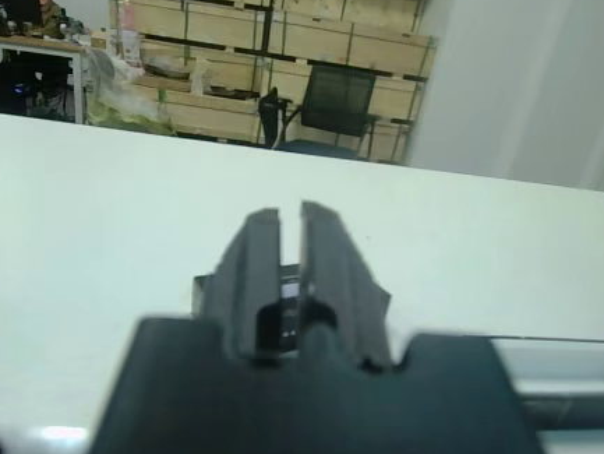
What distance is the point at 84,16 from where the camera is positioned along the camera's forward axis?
302.2cm

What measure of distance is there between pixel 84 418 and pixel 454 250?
13.44 inches

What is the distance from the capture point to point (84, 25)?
3004mm

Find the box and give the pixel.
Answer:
(580, 380)

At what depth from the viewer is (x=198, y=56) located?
8.592 ft

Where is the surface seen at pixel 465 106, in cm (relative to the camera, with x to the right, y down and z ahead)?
(100.3, -73.6, 260.2)

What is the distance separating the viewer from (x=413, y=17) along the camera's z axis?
2.741 meters

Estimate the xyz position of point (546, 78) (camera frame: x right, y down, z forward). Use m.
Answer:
(1.445, -0.874, 2.516)

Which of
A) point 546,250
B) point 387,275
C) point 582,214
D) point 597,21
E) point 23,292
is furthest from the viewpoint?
point 597,21

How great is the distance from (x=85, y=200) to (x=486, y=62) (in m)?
2.671

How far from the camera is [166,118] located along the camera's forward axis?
2443 mm

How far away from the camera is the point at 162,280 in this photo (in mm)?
269

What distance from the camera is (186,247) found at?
31.8 cm

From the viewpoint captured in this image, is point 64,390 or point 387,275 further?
point 387,275

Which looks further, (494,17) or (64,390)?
(494,17)

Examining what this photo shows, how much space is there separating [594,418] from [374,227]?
0.848 ft

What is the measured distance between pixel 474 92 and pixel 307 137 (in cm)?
104.9

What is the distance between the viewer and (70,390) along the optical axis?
17.5 cm
